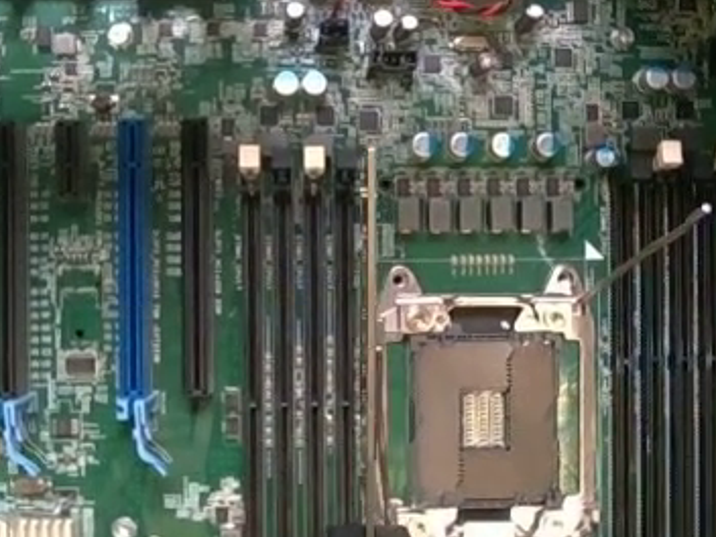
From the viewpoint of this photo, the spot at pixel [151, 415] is 0.263 m away.
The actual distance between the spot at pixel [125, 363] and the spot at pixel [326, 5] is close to 0.138 m.
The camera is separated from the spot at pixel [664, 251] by 0.279 m.
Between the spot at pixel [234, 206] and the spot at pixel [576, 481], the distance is 0.149 m.
